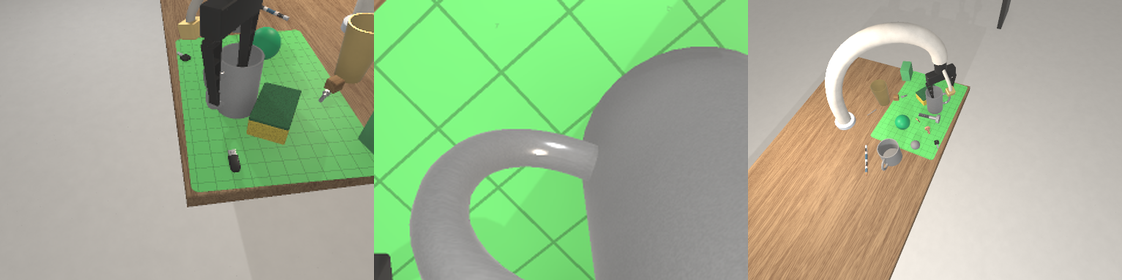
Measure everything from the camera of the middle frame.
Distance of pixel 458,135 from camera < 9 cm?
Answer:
no
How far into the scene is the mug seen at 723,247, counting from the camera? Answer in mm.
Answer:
58 mm
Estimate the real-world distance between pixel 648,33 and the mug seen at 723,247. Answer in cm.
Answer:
9.4 cm
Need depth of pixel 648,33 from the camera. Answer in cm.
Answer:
14.0 cm
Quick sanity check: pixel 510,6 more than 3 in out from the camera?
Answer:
yes
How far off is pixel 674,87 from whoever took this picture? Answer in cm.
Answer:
11.1 cm
